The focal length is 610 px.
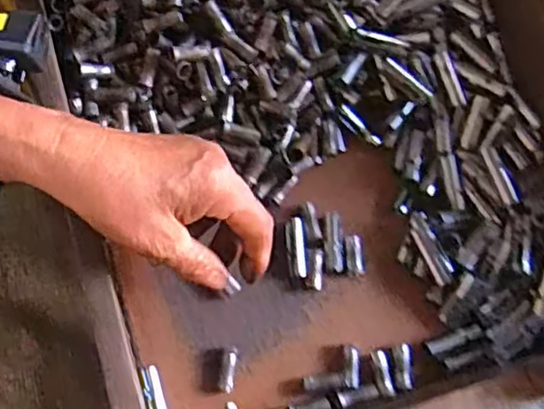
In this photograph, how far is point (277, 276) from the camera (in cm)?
40.6

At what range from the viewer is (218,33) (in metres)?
0.392

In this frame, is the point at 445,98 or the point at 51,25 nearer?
the point at 51,25

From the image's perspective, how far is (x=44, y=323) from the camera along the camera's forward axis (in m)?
0.381

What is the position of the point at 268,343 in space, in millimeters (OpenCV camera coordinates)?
(-5, 86, 401)

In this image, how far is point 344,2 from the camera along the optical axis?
1.363 feet

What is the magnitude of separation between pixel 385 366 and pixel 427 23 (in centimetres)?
22.4

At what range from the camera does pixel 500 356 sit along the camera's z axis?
39.3 centimetres

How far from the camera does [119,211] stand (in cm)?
29.7

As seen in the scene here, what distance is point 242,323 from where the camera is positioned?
15.74 inches

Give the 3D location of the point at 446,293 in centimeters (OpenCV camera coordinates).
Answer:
(10.6, 5.3, 41.3)

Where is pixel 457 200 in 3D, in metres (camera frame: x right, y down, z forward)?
(0.117, -0.005, 0.421)

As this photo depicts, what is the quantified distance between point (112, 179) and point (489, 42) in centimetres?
28.7

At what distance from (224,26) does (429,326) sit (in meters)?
0.233

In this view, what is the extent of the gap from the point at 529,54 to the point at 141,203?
30.1 centimetres

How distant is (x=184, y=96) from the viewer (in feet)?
1.309

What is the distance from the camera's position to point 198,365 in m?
0.391

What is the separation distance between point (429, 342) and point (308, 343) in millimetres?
75

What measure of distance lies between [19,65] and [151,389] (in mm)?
206
